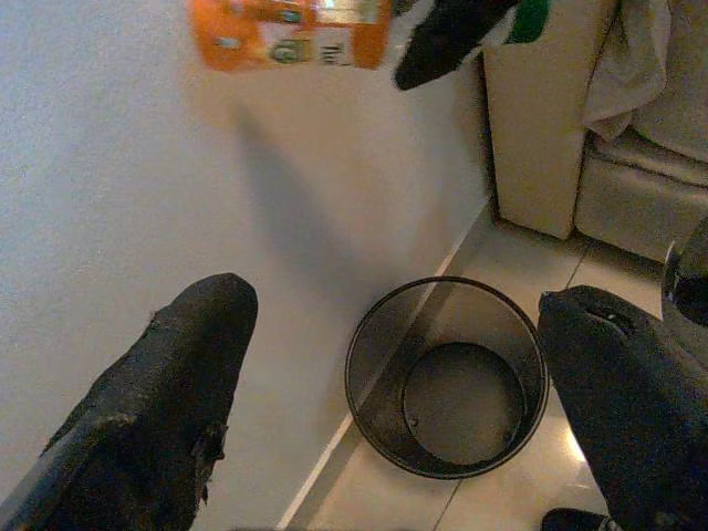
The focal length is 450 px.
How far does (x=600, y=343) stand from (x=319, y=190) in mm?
410

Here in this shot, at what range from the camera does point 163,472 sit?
0.063 m

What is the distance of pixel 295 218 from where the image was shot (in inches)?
18.05

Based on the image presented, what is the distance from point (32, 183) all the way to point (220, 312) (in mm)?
249

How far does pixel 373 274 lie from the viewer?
636mm

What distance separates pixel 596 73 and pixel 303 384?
20.49 inches

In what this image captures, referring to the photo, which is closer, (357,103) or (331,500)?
(357,103)

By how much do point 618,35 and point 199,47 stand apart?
1.466 ft

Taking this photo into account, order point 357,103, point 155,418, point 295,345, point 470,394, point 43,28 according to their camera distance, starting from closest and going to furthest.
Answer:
point 155,418, point 43,28, point 357,103, point 295,345, point 470,394

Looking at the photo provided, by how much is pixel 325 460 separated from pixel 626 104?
65.9 cm

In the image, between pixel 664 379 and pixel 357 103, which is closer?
pixel 664 379

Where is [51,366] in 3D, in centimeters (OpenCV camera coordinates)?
(-21.3, 7.1, 31.1)

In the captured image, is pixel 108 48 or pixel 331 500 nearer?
pixel 108 48

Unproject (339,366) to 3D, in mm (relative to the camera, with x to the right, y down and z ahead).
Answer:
(-28, 149, 661)

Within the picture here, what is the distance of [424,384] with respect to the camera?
2.688 feet

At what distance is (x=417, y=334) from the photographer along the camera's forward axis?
2.621ft

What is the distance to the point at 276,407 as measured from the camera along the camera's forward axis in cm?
56.5

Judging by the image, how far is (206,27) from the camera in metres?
0.235

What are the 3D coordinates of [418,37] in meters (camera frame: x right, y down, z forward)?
(0.031, -0.114, 0.226)

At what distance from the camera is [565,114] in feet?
1.933

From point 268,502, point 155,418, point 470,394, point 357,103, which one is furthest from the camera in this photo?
point 470,394

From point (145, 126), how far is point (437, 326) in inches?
24.20

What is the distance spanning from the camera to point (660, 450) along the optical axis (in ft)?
0.208
